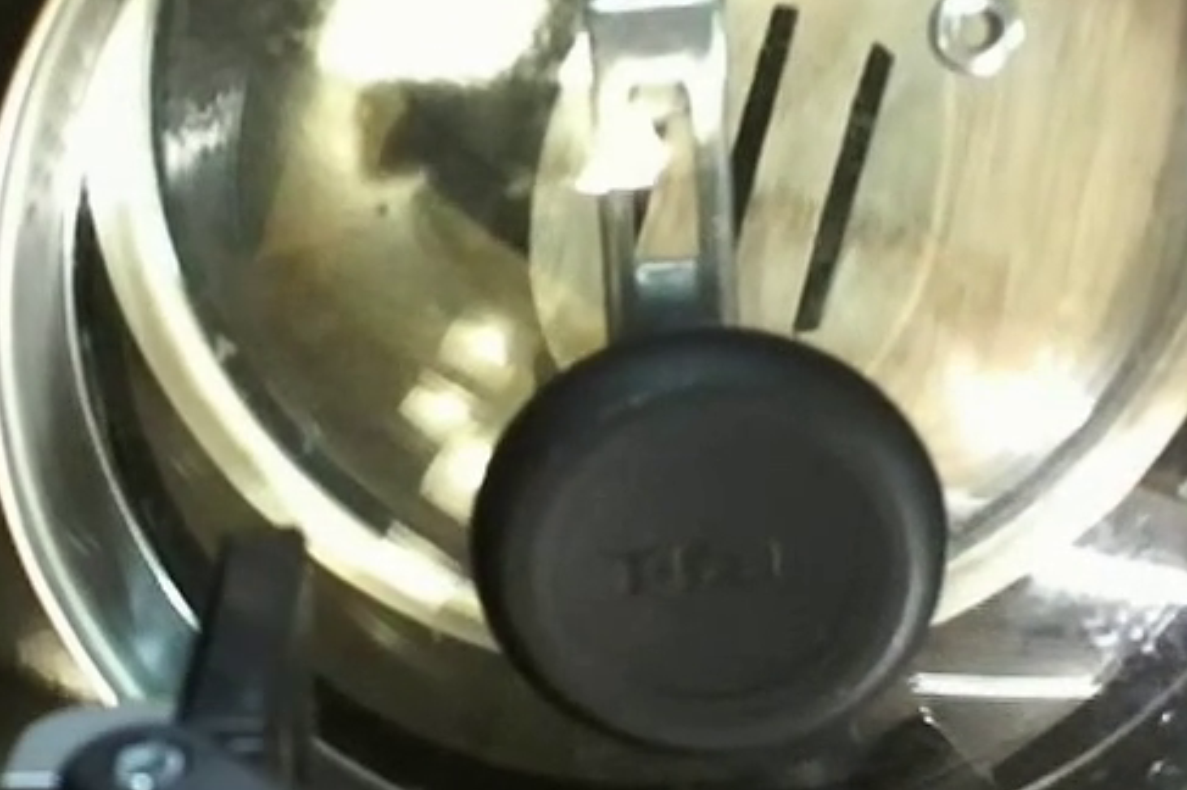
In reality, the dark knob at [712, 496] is 0.05 m wide.
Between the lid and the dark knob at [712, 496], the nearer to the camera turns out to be the dark knob.
